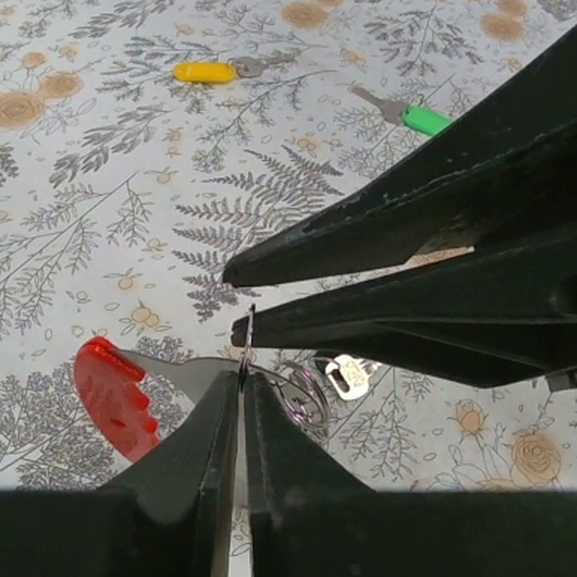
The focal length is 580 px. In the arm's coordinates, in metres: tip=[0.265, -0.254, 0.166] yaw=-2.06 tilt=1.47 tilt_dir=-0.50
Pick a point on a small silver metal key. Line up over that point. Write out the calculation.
Small silver metal key: at (343, 378)
Spot straight below the gripper: (211, 528)
Gap right in the picture ≈ 0.069 m
Gap up in the picture ≈ 0.080 m
Picture right, in the arm's axes = (cos(yaw), sin(yaw)) = (cos(-2.06), sin(-2.06)) = (-0.470, -0.883)
Picture up, in the arm's axes = (-sin(yaw), cos(yaw)) = (0.883, -0.470)
Move = gap right · picture right + gap up · picture up = 0.069 · (-0.470, -0.883) + 0.080 · (0.883, -0.470) = (0.038, -0.099) m
Goal = tip + move = (0.265, -0.254) + (0.038, -0.099) = (0.303, -0.353) m
Length of the move = √(0.038² + (-0.099)²) = 0.106 m
Lined up before the move (within 0.02 m)? 0.106 ≥ 0.02, so no
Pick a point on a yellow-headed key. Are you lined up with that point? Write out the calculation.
Yellow-headed key: at (207, 71)
Spot straight below the gripper: (211, 528)
Gap right in the picture ≈ -0.019 m
Gap up in the picture ≈ 0.335 m
Picture right, in the arm's axes = (cos(yaw), sin(yaw)) = (cos(-2.06), sin(-2.06)) = (-0.470, -0.883)
Picture up, in the arm's axes = (-sin(yaw), cos(yaw)) = (0.883, -0.470)
Move = gap right · picture right + gap up · picture up = -0.019 · (-0.470, -0.883) + 0.335 · (0.883, -0.470) = (0.305, -0.141) m
Goal = tip + move = (0.265, -0.254) + (0.305, -0.141) = (0.570, -0.395) m
Length of the move = √(0.305² + (-0.141)²) = 0.336 m
Lined up (within 0.02 m)? 0.336 ≥ 0.02, so no
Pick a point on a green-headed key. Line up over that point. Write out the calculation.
Green-headed key: at (425, 120)
Spot straight below the gripper: (211, 528)
Gap right in the picture ≈ 0.148 m
Gap up in the picture ≈ 0.296 m
Picture right, in the arm's axes = (cos(yaw), sin(yaw)) = (cos(-2.06), sin(-2.06)) = (-0.470, -0.883)
Picture up, in the arm's axes = (-sin(yaw), cos(yaw)) = (0.883, -0.470)
Move = gap right · picture right + gap up · picture up = 0.148 · (-0.470, -0.883) + 0.296 · (0.883, -0.470) = (0.192, -0.270) m
Goal = tip + move = (0.265, -0.254) + (0.192, -0.270) = (0.457, -0.524) m
Length of the move = √(0.192² + (-0.270)²) = 0.331 m
Lined up before the move (within 0.02 m)? 0.331 ≥ 0.02, so no
